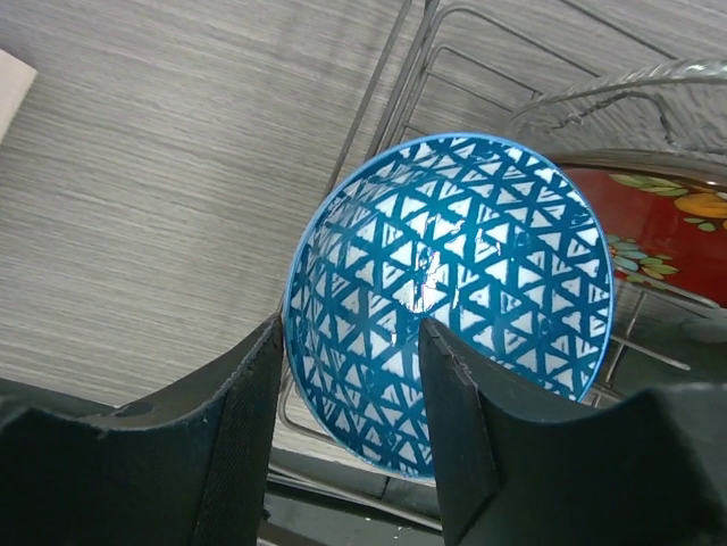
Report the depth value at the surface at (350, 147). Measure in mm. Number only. 258
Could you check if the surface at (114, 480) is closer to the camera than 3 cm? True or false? False
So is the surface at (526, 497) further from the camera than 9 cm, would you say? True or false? False
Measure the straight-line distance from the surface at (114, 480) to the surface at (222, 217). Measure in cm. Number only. 22.7
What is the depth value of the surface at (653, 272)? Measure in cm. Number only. 23.8
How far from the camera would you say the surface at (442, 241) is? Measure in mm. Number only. 183
